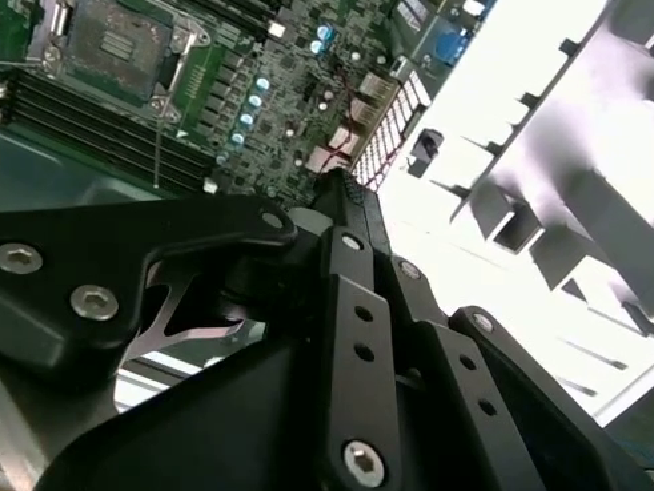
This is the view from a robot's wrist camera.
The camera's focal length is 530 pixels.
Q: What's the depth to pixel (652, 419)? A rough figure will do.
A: 177cm
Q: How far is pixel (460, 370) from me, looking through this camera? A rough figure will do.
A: 9cm
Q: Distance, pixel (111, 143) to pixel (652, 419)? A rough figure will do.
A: 198cm
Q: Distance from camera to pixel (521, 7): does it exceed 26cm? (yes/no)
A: no
